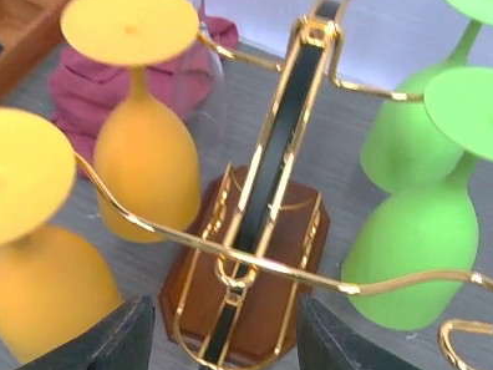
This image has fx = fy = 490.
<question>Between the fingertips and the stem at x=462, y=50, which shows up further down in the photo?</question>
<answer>The fingertips.</answer>
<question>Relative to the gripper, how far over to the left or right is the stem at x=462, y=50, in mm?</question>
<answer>Right: 172 millimeters.</answer>
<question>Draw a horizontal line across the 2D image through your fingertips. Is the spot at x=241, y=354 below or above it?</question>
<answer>Below.</answer>
